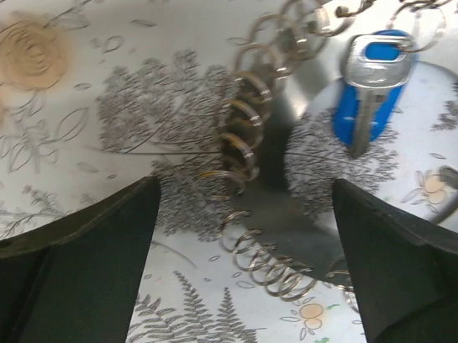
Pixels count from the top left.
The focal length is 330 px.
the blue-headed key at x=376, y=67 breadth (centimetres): 2.4
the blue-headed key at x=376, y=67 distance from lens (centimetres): 12.6
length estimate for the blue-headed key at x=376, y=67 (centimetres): 4.7
